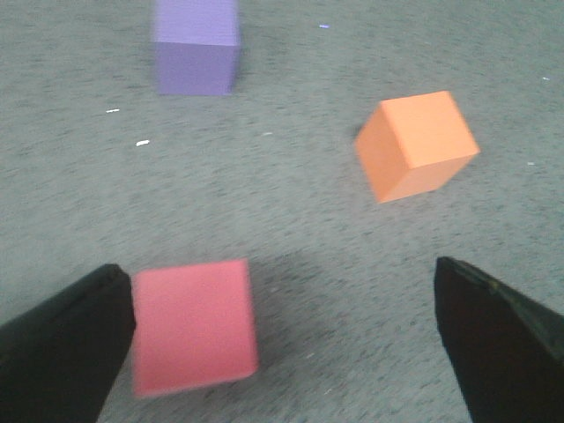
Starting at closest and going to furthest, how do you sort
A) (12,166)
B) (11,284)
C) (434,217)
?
1. (11,284)
2. (12,166)
3. (434,217)

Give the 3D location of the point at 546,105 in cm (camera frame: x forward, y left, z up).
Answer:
(44.7, -27.1, 8.9)

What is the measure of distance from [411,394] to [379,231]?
118mm

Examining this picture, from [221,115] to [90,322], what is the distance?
0.988ft

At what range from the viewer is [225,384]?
277mm

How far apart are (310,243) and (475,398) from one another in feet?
0.812

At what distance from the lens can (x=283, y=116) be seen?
381 millimetres

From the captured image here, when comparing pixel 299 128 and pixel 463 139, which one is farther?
pixel 299 128

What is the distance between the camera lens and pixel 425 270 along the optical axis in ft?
1.118

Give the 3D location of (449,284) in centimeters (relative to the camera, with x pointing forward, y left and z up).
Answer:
(9.4, -3.6, -2.0)

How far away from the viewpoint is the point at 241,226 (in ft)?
1.069

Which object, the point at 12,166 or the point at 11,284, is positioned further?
the point at 12,166

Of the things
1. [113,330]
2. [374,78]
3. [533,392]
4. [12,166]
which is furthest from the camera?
[374,78]

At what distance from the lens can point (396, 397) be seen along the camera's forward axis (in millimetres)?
294

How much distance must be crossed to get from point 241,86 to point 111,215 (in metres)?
0.159

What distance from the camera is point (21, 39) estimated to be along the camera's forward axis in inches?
14.26

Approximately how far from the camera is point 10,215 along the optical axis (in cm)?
29.6

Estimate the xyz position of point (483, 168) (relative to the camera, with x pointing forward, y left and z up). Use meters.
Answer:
(0.395, -0.182, 0.021)

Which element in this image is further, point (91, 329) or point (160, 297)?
point (160, 297)

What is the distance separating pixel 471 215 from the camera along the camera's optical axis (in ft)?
1.214

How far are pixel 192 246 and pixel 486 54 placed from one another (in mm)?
372

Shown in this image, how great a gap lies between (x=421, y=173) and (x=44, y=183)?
27.4 centimetres

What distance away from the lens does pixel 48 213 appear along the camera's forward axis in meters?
0.302
